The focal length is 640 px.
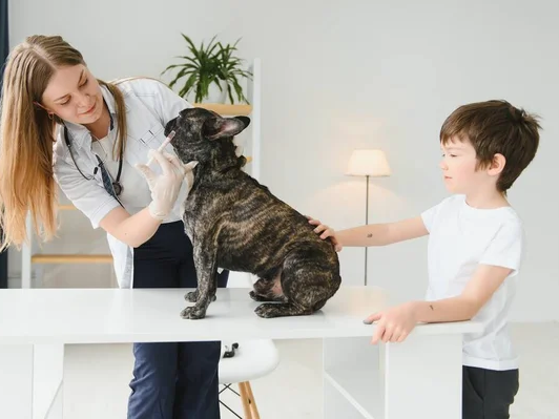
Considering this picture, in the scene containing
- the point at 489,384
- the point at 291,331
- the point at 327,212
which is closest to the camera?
the point at 291,331

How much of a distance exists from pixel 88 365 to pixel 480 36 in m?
3.70

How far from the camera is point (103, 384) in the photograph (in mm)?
3462

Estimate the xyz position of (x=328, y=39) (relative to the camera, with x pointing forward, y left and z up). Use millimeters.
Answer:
(4699, -359, 1252)

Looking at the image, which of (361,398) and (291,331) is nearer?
(291,331)

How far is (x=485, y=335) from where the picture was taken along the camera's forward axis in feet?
5.17

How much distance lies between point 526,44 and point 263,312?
4.37 metres

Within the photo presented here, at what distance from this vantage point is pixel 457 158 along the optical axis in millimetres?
1581

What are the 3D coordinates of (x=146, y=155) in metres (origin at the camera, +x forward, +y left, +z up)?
(1.71, 0.36, 0.14)

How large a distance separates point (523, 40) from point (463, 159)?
3933 mm

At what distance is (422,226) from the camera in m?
1.81

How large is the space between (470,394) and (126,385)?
2332mm

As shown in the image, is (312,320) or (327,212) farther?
(327,212)

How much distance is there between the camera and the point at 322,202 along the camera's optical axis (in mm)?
4784

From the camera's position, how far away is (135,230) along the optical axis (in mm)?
1587

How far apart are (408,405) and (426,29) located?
397 centimetres

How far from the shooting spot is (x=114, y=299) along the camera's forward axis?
158 cm

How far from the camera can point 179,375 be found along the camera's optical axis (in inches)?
68.5

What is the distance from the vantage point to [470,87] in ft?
16.2

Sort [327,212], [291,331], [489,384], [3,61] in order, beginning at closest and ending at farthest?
[291,331]
[489,384]
[3,61]
[327,212]

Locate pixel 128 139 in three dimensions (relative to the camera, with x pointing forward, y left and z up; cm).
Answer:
(171, 41, 19)

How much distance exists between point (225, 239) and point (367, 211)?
333cm

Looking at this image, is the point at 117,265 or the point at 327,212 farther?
the point at 327,212
